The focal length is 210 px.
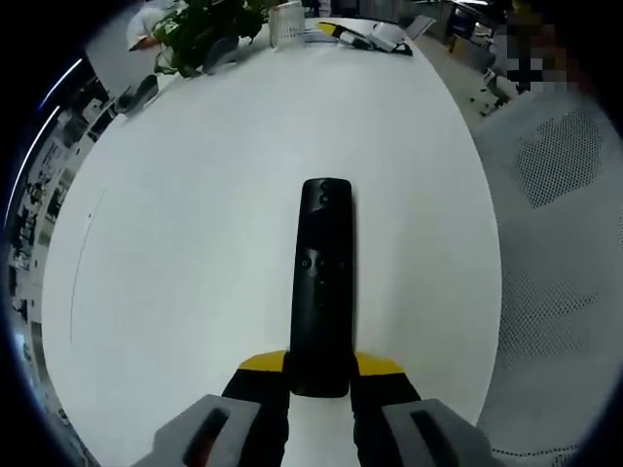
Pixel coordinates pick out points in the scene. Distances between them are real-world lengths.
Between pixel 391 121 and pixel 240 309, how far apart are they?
23.8 centimetres

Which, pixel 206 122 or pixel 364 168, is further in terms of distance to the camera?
pixel 206 122

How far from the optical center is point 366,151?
0.569 ft

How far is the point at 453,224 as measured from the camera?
14.7 centimetres

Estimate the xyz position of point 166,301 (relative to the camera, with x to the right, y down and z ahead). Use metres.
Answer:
(-0.132, 0.044, 0.134)

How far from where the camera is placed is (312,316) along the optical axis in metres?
0.110

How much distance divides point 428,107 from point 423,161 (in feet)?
0.405

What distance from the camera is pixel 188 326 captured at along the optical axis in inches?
5.03

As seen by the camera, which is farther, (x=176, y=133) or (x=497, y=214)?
(x=176, y=133)

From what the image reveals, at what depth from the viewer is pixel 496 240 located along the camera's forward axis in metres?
0.140

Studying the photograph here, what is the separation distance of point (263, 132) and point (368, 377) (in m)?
0.229

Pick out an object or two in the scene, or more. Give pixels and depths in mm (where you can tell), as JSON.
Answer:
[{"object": "white table", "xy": [175, 253], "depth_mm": 148}, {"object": "small buttons", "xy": [321, 263], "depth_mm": 117}, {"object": "potted plant", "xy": [200, 29]}, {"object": "black remote control", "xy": [323, 282], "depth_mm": 115}]

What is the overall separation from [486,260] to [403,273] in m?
0.083

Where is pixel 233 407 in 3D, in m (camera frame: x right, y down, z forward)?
(-0.030, 0.053, 0.049)

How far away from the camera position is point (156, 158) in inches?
7.73

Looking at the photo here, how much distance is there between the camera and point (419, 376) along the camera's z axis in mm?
111

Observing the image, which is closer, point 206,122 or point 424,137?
point 424,137

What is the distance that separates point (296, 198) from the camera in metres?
0.159
